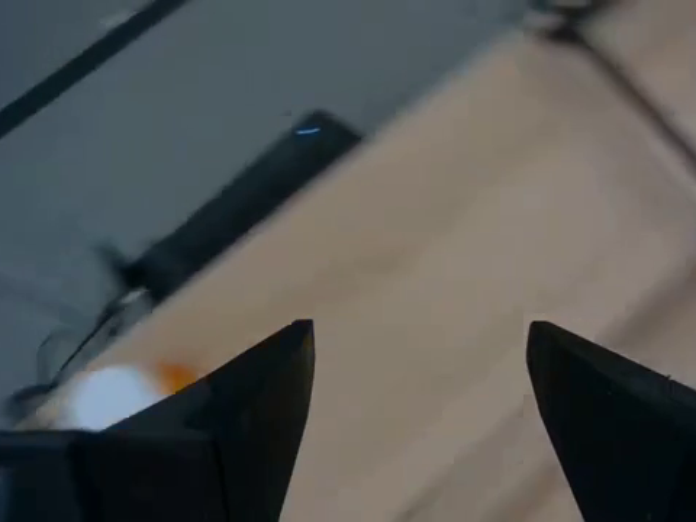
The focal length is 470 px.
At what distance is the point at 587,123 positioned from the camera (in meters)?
0.304

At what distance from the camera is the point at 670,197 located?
0.958 ft

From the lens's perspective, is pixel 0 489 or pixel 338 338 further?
pixel 338 338

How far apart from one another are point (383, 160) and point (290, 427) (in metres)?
0.246

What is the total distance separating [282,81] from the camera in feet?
4.587

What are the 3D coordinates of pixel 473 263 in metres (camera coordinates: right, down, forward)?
(0.081, 0.001, 0.298)

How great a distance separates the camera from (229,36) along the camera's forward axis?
1.430m

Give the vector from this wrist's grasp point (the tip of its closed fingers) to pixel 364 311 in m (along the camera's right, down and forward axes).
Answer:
(-0.008, 0.012, 0.191)

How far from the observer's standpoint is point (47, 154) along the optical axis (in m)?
1.429

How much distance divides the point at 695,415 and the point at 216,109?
1.483 meters

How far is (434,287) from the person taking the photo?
298 mm

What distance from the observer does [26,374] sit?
1.345 meters

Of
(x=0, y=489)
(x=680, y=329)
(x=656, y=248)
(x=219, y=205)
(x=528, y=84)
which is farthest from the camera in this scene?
(x=219, y=205)

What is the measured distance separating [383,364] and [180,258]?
62.8 cm

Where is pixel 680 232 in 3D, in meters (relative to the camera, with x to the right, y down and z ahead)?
(0.218, -0.019, 0.289)

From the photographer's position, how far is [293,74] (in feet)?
4.588

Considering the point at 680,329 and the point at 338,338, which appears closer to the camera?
the point at 338,338

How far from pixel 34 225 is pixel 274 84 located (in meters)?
0.794

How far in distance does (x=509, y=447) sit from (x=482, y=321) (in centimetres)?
19.4

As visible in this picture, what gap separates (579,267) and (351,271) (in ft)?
0.483

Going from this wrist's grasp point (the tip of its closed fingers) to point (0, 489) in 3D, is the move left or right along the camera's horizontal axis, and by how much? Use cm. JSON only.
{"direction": "left", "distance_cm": 4.4}

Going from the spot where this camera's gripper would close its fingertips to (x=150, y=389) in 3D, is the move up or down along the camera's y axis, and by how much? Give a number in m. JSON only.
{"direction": "down", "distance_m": 0.045}

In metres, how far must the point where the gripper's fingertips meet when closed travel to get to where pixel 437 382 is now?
0.194

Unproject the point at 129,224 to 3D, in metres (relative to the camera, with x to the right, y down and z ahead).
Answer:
(-0.614, -0.104, 1.380)

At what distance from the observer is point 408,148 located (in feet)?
1.018

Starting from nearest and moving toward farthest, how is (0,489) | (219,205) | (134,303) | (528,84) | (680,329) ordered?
1. (0,489)
2. (528,84)
3. (680,329)
4. (219,205)
5. (134,303)
